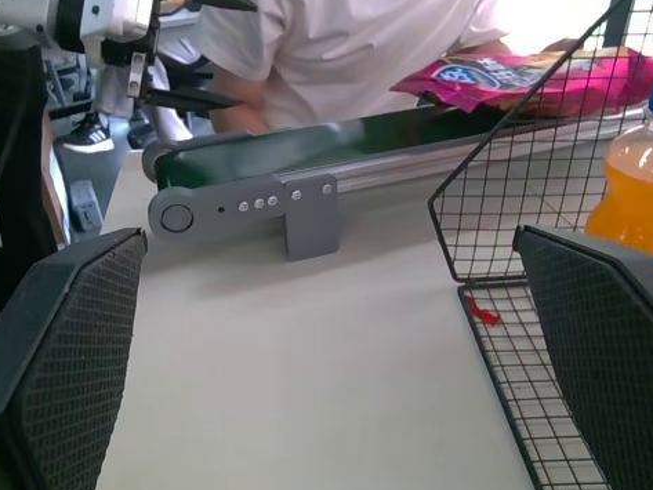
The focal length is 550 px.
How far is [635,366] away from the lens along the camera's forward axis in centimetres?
7.2

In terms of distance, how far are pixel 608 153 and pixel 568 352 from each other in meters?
0.240

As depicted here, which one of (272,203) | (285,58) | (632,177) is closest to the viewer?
(632,177)

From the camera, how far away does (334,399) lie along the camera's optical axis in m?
0.305

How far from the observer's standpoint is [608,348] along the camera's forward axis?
0.254 ft

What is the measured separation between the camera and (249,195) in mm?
384

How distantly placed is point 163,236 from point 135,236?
0.293 m

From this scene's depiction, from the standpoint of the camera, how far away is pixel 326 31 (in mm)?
751

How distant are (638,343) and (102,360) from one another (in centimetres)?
7.1

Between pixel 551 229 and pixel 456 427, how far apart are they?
217mm

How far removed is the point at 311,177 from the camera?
1.309 feet

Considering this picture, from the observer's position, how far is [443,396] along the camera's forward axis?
304 mm

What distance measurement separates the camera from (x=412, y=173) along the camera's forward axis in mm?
429

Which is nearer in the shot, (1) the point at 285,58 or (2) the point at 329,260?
(2) the point at 329,260

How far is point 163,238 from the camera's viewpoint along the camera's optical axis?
1.240 feet

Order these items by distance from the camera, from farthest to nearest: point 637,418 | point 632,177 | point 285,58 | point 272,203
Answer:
point 285,58 > point 272,203 > point 632,177 > point 637,418

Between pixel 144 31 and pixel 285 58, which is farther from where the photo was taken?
pixel 285 58

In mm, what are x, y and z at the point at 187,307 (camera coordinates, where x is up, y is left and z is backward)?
(-43, 98, -379)

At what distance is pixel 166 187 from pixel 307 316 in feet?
0.495

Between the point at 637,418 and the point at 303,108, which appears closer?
the point at 637,418

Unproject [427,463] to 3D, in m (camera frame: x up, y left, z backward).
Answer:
(-0.105, -0.048, -0.272)

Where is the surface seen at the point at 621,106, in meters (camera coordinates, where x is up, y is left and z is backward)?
(0.114, -0.243, -0.457)

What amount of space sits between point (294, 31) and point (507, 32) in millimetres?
348
